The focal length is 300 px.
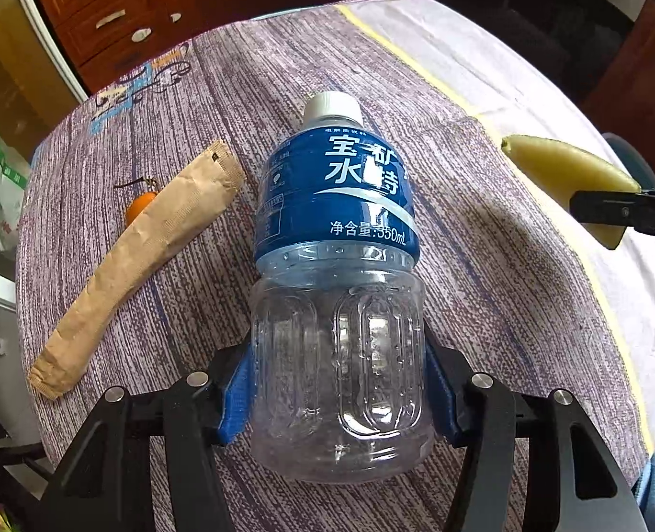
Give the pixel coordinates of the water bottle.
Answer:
(337, 284)

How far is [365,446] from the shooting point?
73mm

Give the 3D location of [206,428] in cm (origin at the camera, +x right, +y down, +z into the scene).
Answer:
(-3.2, 4.3, 6.4)

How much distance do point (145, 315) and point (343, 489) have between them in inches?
5.53

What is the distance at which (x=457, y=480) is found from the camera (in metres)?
0.113

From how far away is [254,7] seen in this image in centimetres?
83.2

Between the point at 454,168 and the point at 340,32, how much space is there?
7.87 inches

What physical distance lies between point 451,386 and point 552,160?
5.70 inches

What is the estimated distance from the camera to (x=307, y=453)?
73 mm

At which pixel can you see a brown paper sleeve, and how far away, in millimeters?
(141, 265), 133 millimeters

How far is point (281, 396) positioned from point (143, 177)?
0.181m

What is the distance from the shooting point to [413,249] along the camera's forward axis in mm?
99

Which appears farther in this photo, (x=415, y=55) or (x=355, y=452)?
(x=415, y=55)

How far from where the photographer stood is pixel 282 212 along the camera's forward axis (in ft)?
0.308

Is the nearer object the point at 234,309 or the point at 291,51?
the point at 234,309

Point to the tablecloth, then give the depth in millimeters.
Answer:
(491, 275), 149 millimeters

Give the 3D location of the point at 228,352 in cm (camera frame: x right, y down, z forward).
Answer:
(-3.3, 2.9, 9.2)

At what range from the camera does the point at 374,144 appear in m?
0.100

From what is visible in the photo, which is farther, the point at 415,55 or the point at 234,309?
the point at 415,55

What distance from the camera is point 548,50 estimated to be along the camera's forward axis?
44.8 cm

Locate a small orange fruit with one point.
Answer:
(139, 205)
